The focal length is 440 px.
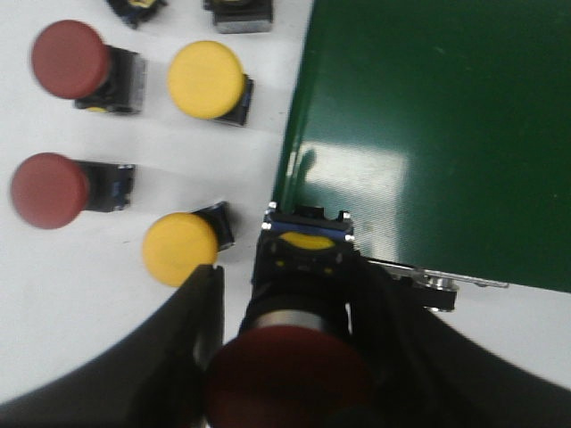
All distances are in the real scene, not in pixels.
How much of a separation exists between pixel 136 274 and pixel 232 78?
0.16 m

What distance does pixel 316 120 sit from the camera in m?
0.22

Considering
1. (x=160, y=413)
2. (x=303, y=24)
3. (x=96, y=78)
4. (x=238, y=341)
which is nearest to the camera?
(x=160, y=413)

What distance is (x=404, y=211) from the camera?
22.5 cm

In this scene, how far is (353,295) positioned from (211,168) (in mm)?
185

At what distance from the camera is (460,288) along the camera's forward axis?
30.0 cm

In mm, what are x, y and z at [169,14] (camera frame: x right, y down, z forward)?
(-76, -117, 288)

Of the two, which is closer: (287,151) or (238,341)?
(238,341)

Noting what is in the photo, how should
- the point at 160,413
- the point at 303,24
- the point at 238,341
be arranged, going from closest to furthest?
the point at 160,413 < the point at 238,341 < the point at 303,24

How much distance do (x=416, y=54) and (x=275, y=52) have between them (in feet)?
0.34

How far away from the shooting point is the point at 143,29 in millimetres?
289

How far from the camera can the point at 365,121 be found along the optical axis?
0.22 m

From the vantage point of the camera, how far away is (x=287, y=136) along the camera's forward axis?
22.8cm

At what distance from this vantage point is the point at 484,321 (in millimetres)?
301

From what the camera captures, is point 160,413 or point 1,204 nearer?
point 160,413

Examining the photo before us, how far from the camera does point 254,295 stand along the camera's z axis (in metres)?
0.12

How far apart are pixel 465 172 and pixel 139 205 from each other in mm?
204

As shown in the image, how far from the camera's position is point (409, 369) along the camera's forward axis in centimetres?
8.1

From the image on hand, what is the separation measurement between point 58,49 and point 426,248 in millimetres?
208

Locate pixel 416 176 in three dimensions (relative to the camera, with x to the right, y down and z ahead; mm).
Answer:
(66, -9, 224)

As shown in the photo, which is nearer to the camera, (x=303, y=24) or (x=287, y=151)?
(x=287, y=151)

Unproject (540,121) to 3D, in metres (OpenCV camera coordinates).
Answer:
(0.127, -0.036, 0.221)

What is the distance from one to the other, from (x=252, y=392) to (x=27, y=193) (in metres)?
0.18
